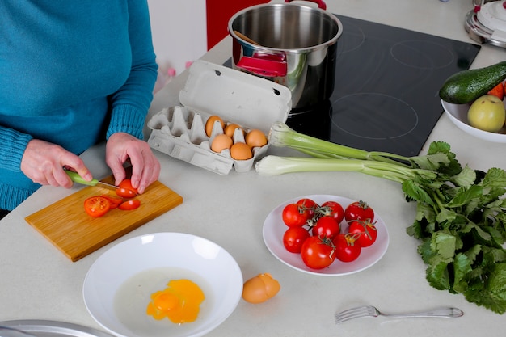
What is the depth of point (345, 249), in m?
1.02
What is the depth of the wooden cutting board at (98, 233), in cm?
112.0
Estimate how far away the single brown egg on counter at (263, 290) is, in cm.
95.0
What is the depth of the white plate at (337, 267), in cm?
105.4
